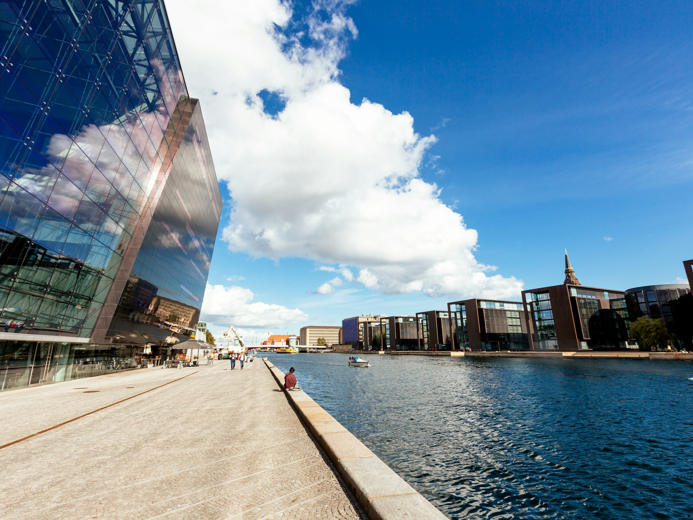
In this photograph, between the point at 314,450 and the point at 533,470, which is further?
the point at 533,470

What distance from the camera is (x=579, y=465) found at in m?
11.3

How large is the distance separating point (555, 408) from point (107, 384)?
3062 centimetres

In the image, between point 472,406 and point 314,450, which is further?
point 472,406

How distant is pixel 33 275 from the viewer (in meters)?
19.5

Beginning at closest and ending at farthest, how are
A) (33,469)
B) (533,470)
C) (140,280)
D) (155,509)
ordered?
1. (155,509)
2. (33,469)
3. (533,470)
4. (140,280)

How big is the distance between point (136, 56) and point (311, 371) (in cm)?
4855

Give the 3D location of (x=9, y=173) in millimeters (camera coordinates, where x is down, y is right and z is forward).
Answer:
(-4279, -16790, 15799)

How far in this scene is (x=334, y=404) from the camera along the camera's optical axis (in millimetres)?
22137

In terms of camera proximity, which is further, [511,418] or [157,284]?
[157,284]

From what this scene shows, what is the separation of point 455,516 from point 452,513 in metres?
0.10

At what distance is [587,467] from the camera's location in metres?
11.1

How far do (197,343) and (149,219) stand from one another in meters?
17.6

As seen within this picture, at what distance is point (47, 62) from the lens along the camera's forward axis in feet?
54.1

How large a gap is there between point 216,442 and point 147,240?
105ft

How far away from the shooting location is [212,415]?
12.6 meters

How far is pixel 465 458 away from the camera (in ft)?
37.8

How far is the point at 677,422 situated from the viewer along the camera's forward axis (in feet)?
55.0

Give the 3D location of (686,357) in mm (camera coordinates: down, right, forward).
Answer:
(16617, 57809, 58415)

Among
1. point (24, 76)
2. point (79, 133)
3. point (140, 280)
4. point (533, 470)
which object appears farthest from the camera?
point (140, 280)

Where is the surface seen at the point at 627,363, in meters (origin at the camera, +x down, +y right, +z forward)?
(17.29, 46.98, 57.08)

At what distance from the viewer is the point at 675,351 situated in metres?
71.9

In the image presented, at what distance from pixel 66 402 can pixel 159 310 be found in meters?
31.1
